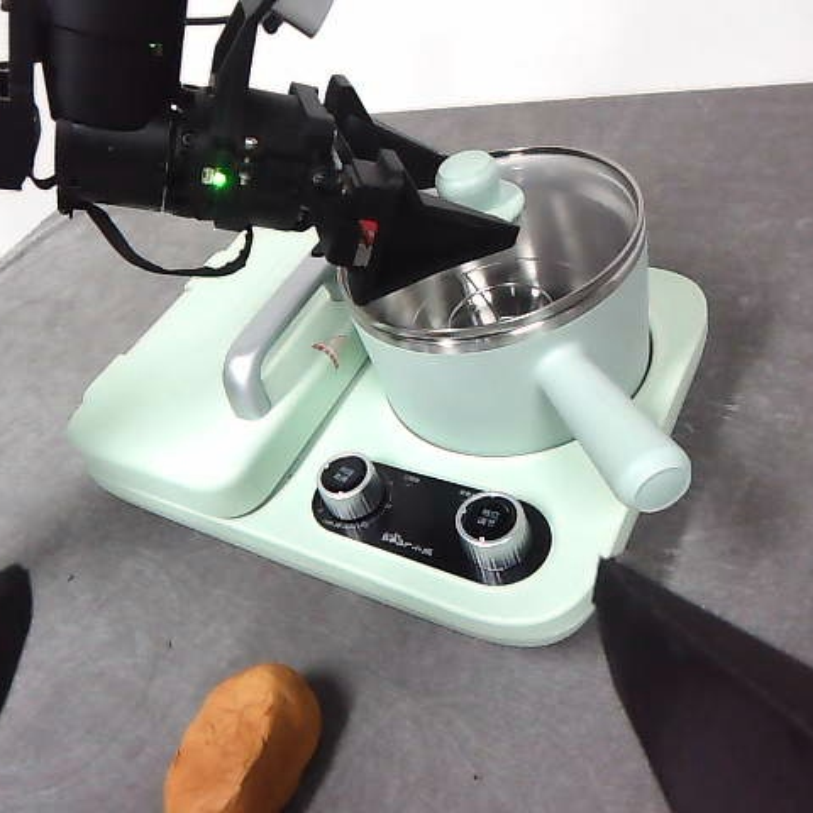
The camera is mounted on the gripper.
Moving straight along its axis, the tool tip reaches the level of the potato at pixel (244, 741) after 176 mm.
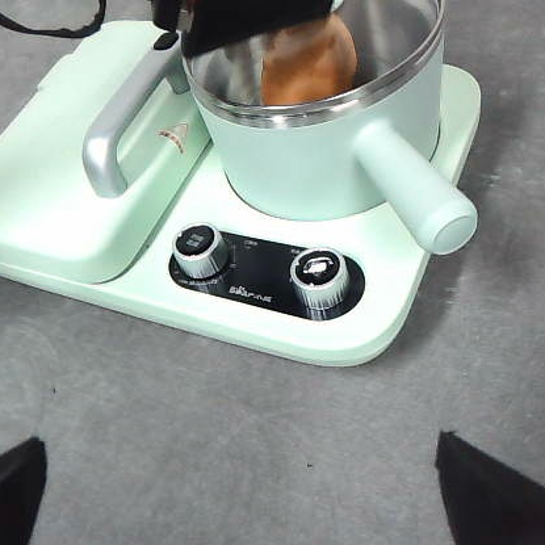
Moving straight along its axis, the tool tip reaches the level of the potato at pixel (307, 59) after 286 mm.
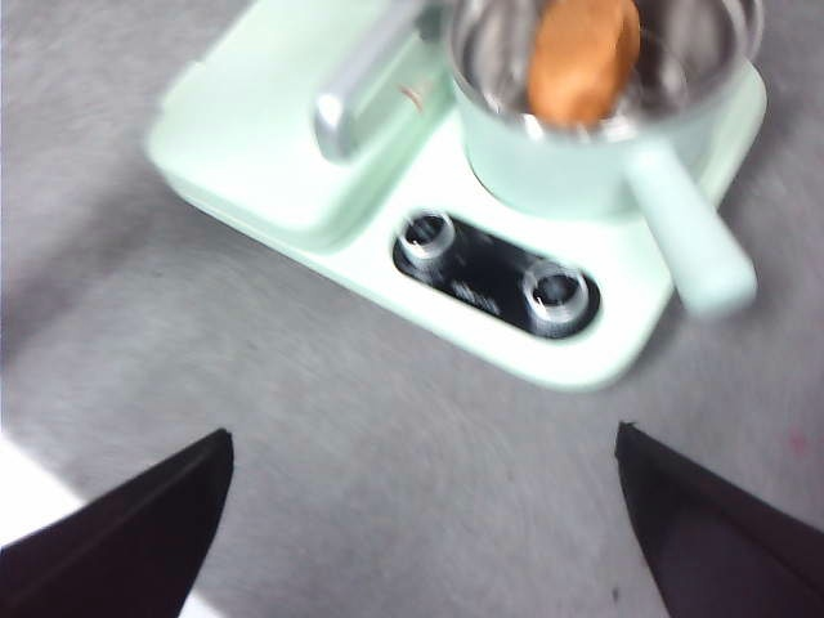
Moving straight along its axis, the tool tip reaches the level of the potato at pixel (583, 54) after 225 mm.
